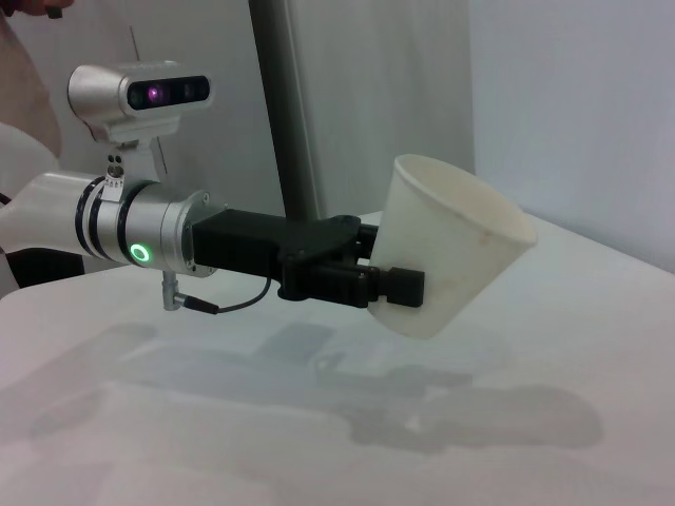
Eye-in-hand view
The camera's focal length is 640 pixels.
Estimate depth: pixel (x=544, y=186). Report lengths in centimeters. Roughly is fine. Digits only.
71
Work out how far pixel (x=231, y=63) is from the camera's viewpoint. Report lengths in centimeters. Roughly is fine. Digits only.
178
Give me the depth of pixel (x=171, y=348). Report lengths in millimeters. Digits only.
539
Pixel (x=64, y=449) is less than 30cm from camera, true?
no
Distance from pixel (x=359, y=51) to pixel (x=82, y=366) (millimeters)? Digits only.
1109
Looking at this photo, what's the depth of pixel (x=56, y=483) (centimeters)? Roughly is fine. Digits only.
39
